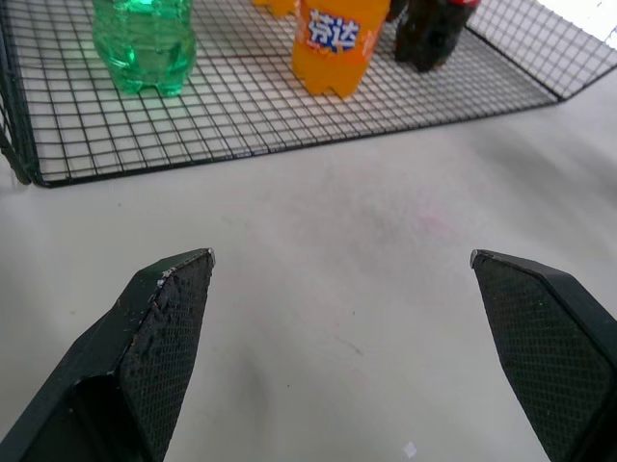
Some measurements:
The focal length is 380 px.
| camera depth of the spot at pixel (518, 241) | 9.6 in |
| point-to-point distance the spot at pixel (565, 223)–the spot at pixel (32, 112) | 13.7 in |
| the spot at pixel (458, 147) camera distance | 11.8 in |
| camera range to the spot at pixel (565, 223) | 10.6 in |
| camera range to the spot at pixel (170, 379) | 2.9 in |
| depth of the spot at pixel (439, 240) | 9.0 in |
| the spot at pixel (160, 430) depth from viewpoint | 2.7 in |
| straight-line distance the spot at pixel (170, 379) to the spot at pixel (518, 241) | 9.3 in |
